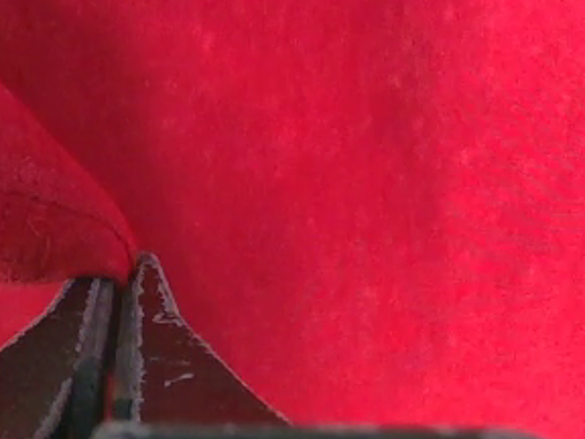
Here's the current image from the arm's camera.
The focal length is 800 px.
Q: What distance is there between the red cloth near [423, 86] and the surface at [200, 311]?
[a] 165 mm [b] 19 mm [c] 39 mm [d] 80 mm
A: d
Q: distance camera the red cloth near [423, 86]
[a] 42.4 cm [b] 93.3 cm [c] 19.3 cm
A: c
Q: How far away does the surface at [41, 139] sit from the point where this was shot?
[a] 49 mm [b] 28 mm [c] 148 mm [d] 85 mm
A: c
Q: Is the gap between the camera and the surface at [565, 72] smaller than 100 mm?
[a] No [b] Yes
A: a
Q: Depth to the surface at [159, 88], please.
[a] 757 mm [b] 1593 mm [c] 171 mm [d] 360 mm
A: c
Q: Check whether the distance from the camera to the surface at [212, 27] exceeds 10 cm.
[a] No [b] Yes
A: b
